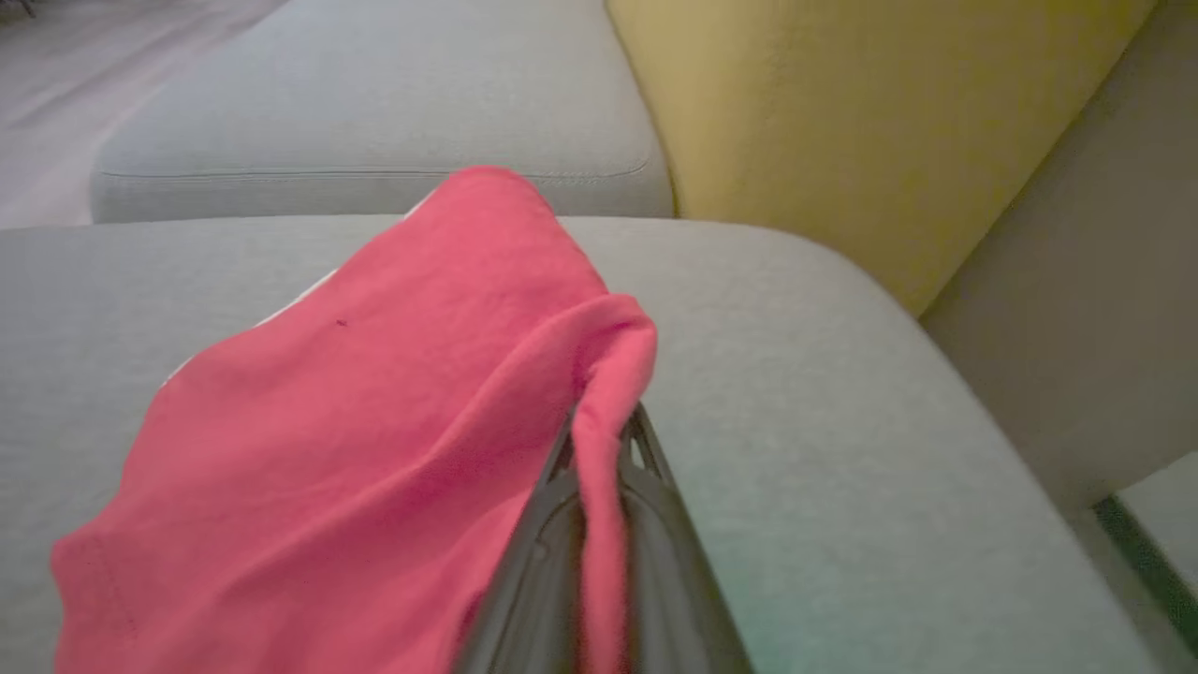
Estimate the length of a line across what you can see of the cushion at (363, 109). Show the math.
Physical size ≈ 53.3 cm
Edge pixels: (138, 112), (643, 106)
Apparent size = √((643 − 138)² + (112 − 106)²) = 505 px
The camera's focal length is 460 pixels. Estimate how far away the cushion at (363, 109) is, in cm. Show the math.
Depth = focal length × physical size / apparent size = 460 × 53.3 / 505 = 48.6 cm
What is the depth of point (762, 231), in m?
0.345
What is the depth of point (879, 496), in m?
0.188
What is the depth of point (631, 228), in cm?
32.0
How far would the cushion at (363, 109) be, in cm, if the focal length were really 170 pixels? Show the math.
Depth = focal length × physical size / apparent size = 170 × 53.3 / 505 = 17.9 cm
